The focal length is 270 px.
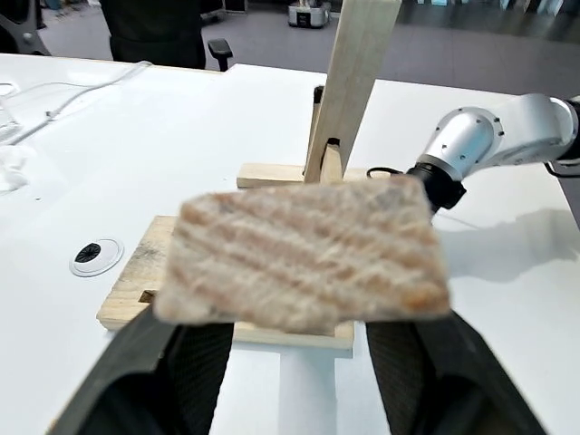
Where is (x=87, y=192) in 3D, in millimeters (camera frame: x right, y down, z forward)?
(-305, -64, 402)

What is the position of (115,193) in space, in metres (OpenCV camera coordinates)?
(-0.262, -0.063, 0.400)

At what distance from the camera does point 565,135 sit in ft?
0.839

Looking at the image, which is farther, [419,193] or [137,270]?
[137,270]

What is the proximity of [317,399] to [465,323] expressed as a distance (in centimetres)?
20.0

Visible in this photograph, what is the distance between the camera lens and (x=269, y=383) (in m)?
0.233

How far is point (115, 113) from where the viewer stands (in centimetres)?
56.0

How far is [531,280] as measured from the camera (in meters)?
0.300

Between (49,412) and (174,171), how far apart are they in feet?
1.061

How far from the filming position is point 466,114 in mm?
266

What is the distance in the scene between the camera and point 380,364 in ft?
0.267

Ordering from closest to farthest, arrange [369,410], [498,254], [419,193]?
[419,193], [369,410], [498,254]

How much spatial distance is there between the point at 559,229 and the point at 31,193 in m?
0.733

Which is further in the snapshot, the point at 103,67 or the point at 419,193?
the point at 103,67

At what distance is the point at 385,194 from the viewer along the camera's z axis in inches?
2.52

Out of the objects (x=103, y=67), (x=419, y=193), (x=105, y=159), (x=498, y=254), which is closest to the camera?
(x=419, y=193)

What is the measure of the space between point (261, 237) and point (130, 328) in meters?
0.038

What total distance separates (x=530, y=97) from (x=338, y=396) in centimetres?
32.4

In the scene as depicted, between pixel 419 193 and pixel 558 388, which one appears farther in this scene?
pixel 558 388

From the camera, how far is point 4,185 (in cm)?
41.5

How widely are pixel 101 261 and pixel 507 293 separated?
1.476 ft

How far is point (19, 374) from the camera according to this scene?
24.0 centimetres

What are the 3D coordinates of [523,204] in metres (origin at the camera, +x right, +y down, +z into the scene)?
(0.314, -0.045, 0.379)
